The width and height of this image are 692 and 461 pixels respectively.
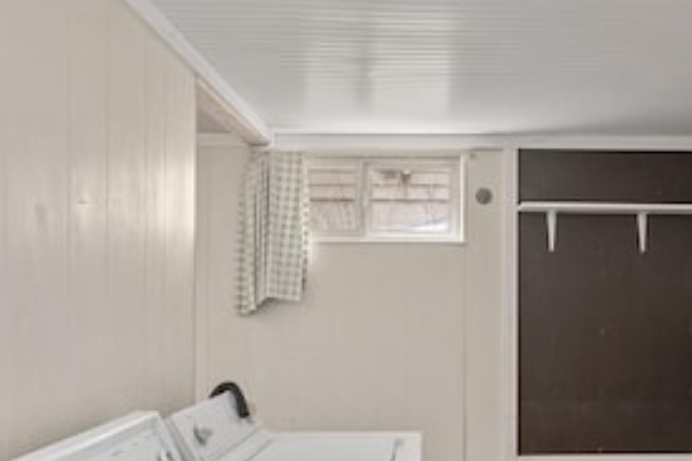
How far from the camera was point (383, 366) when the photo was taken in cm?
373

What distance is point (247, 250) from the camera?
12.4 ft

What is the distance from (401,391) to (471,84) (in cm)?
160

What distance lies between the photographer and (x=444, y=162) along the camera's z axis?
387cm

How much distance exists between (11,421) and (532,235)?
9.18 feet

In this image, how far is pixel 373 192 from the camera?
3876mm

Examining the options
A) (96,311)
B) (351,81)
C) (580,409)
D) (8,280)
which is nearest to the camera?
(8,280)

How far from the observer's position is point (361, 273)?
3796mm

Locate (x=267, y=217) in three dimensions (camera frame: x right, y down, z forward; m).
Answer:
(-0.36, -0.05, 3.79)

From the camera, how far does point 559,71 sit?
8.70ft

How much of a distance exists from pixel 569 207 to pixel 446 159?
670 mm

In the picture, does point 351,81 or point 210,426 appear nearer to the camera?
point 210,426

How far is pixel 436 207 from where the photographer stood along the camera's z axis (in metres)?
3.85

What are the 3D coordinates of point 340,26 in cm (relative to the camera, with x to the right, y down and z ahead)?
(0, -59, 231)

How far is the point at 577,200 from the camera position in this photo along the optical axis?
12.1 ft

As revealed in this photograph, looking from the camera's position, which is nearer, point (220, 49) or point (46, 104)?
point (46, 104)

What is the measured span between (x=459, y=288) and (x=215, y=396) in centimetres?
175

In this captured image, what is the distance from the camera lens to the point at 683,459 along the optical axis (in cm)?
349

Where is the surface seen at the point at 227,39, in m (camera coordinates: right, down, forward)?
(-0.35, -0.57, 2.45)

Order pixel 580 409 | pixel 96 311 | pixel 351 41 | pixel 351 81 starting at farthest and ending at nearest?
pixel 580 409
pixel 351 81
pixel 351 41
pixel 96 311

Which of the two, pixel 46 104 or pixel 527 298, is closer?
pixel 46 104

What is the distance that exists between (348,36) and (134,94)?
0.69 meters

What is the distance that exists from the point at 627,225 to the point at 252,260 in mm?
1865
